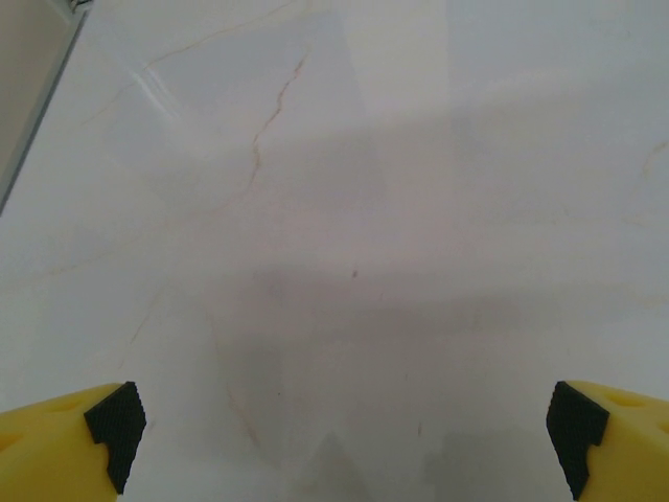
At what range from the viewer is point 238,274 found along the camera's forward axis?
0.197 meters

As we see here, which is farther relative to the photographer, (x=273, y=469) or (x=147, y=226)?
(x=147, y=226)

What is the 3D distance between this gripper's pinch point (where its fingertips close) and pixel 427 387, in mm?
69

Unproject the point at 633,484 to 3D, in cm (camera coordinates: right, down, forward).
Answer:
(5.0, 3.9, 6.8)

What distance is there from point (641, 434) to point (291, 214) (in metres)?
0.163

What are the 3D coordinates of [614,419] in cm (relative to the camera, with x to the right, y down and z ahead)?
(4.9, 3.0, 7.2)

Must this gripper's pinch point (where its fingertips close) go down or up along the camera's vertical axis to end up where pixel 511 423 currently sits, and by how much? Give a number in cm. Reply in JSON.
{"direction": "down", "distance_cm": 2.4}

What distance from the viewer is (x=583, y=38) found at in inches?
8.10

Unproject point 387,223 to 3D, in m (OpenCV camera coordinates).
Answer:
(0.024, -0.012, 0.188)

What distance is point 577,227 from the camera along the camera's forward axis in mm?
164

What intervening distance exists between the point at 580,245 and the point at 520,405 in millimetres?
67

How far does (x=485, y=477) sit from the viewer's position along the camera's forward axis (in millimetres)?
135

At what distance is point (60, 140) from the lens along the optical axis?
0.289 m

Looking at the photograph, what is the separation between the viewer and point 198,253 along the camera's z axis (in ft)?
0.686

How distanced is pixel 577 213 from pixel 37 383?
0.260 meters

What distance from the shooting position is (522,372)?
14.6 centimetres

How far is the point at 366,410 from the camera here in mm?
154

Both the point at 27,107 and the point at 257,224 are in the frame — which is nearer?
the point at 257,224

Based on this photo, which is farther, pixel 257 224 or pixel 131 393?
pixel 257 224

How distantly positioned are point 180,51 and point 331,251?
214 millimetres

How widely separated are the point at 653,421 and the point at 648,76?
0.183 meters

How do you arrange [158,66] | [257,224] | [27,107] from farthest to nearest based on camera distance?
[27,107]
[158,66]
[257,224]

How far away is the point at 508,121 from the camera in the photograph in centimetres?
19.5

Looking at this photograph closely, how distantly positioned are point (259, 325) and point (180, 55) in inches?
8.81

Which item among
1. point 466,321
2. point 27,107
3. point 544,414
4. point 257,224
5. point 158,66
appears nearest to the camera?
point 544,414

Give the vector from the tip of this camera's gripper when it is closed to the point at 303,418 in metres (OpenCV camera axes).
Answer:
(-0.014, 0.030, 0.065)

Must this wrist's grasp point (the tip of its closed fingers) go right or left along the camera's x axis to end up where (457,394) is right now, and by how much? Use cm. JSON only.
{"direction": "right", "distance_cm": 4.3}
